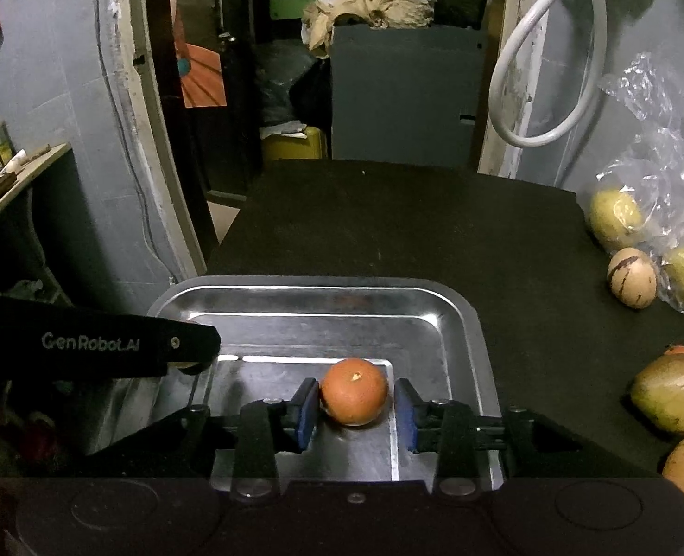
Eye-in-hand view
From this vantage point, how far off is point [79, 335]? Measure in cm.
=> 7.2 cm
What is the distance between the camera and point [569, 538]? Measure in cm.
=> 3.2 cm
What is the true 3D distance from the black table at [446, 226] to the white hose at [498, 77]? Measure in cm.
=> 27.5 cm
